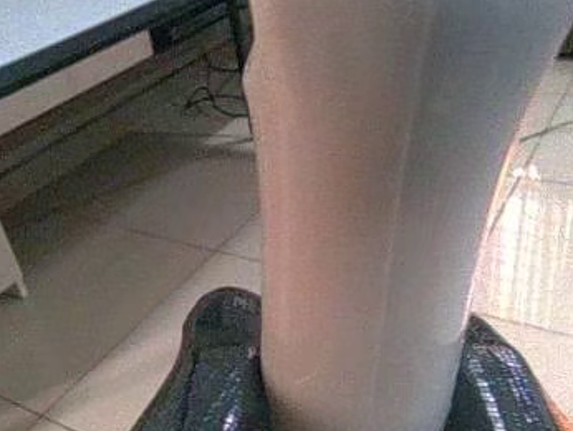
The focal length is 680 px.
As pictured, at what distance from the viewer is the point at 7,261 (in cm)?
126.2

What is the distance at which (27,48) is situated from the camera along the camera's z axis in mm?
565

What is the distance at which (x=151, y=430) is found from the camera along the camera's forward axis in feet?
0.211

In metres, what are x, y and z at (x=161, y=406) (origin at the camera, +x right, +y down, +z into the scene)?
(-0.013, 0.020, 0.069)

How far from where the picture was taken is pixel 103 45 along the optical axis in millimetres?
625

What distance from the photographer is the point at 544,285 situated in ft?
3.898

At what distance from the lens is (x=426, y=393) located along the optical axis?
6.4 cm

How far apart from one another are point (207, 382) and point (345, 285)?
0.75 inches

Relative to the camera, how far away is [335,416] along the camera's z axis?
0.065m

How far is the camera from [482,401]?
70 millimetres

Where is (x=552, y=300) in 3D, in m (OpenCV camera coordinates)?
(0.452, 0.147, 1.151)

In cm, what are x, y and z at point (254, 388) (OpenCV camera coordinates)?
(-0.3, 1.8, 6.8)

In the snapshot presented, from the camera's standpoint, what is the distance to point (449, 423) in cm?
7.2
